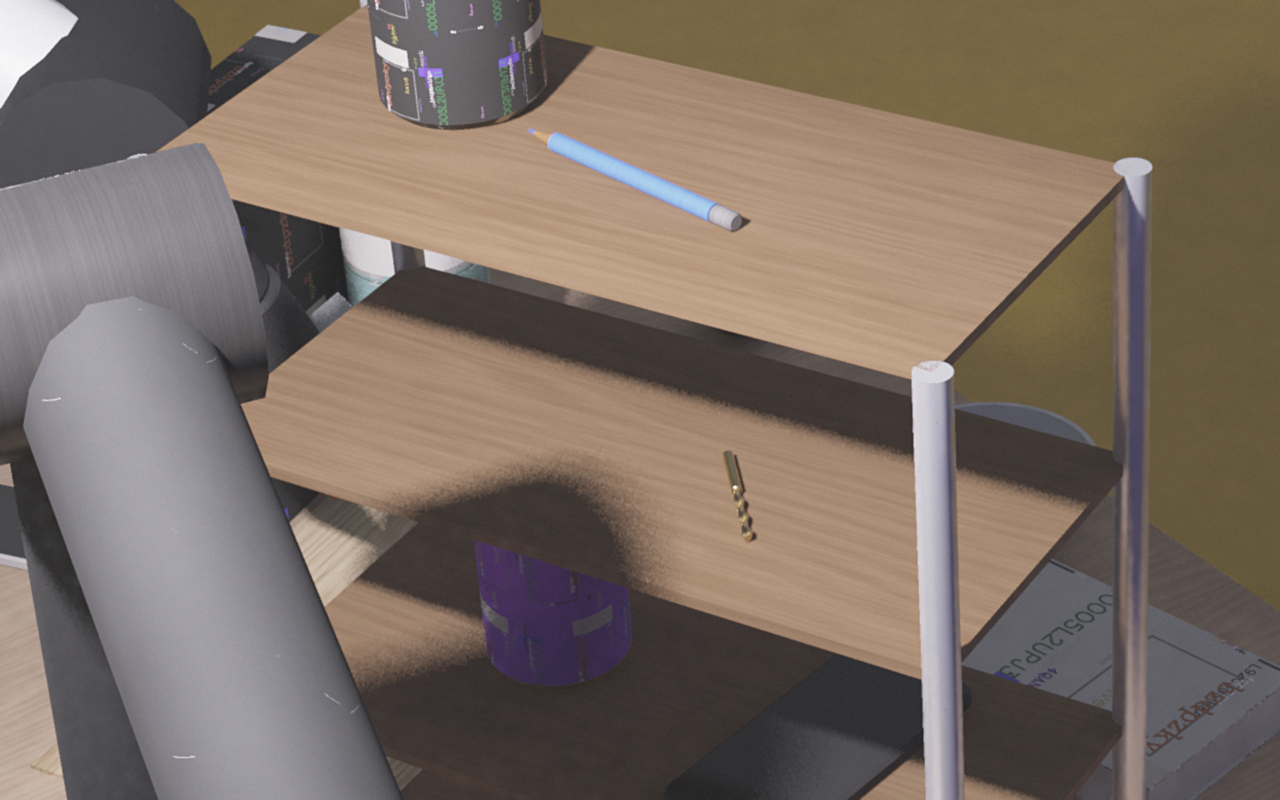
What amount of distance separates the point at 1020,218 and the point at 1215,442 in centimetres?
206.4

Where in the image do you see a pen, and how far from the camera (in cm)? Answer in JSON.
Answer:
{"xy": [641, 180], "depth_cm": 154.7}

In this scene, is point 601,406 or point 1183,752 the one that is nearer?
point 601,406

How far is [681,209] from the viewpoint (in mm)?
1537

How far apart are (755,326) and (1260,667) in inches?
23.57

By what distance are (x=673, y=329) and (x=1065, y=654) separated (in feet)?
1.57

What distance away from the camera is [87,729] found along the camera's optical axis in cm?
139.8

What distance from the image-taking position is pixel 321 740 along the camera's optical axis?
1.13m

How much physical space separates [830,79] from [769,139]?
8.785 feet

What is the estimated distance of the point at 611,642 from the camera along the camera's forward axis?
1751mm

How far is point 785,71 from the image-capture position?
168.09 inches

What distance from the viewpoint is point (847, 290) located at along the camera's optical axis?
1.47m

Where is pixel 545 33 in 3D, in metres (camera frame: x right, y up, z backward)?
(-0.119, 0.460, -4.402)

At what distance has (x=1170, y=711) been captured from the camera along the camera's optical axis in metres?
1.91

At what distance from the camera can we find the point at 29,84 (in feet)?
5.74

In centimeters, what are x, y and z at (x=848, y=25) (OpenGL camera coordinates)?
(25.9, 46.6, -436.1)

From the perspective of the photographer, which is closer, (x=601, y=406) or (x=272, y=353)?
(x=601, y=406)

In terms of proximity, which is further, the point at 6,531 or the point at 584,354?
the point at 6,531
